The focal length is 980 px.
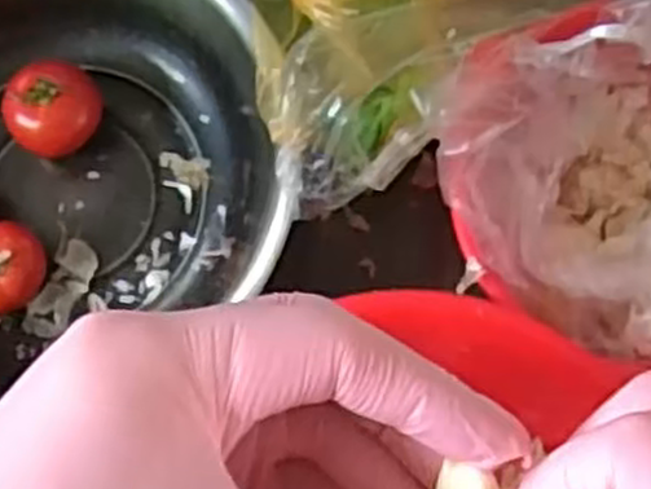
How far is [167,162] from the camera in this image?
782mm

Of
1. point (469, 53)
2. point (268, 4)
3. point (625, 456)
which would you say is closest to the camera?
point (625, 456)

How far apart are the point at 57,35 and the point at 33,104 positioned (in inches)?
3.56

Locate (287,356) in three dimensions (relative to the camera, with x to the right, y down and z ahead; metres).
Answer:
(-0.007, 0.022, 0.196)

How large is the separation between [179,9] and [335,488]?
0.594 m

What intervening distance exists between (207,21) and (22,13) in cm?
15.5

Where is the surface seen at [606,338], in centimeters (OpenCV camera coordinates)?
(19.6, 6.5, 68.6)

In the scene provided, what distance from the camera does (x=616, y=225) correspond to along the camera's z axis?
71.6 cm

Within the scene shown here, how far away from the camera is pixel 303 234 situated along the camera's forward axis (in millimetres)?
769

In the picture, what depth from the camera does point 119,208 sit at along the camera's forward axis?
77.3cm

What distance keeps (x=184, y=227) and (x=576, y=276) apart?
300 millimetres

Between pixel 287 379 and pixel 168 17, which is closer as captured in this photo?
pixel 287 379

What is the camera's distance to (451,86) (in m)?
0.622

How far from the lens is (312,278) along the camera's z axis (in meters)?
0.781

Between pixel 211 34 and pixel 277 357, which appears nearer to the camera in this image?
pixel 277 357

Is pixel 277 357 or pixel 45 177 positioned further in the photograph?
pixel 45 177

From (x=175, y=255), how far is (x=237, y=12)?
7.75 inches

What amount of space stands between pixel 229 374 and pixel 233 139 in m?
0.585

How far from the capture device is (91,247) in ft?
2.478

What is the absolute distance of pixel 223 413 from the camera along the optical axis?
19.7 centimetres

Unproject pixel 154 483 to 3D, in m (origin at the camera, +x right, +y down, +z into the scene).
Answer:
(-0.032, 0.045, 0.187)

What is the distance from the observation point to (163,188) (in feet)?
2.544

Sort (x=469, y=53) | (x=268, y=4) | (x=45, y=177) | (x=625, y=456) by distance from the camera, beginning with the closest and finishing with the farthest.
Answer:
(x=625, y=456) → (x=469, y=53) → (x=268, y=4) → (x=45, y=177)
